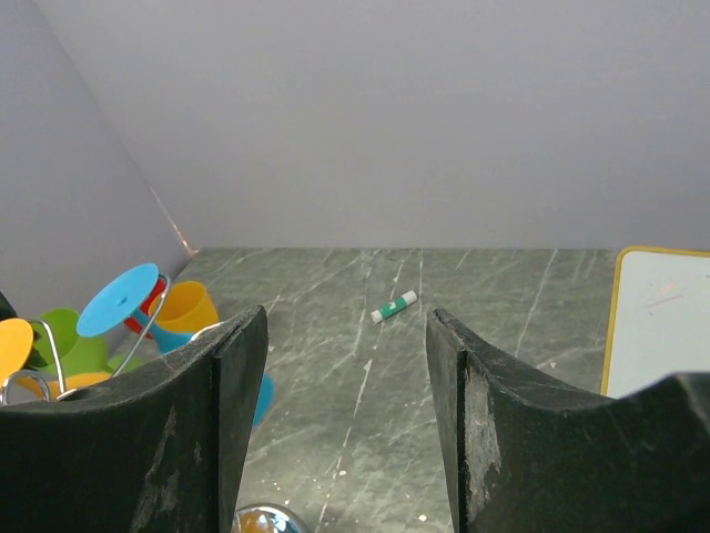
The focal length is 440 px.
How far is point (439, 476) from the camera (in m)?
0.51
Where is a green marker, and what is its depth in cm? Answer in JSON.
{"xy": [394, 305], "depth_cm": 72.5}
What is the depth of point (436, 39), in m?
0.60
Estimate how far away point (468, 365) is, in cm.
9.4
